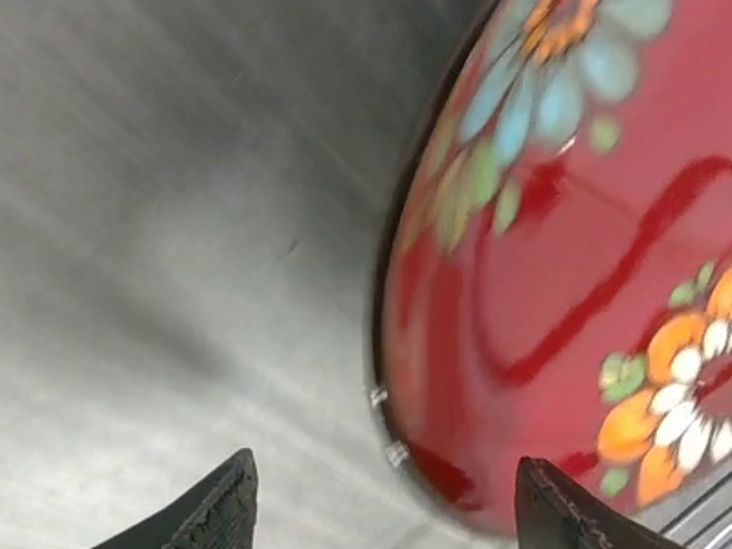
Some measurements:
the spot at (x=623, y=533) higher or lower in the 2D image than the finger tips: Lower
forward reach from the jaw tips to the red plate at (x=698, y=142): 4 centimeters
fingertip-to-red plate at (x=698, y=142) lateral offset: Right by 6 centimeters
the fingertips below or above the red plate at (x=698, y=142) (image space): Below
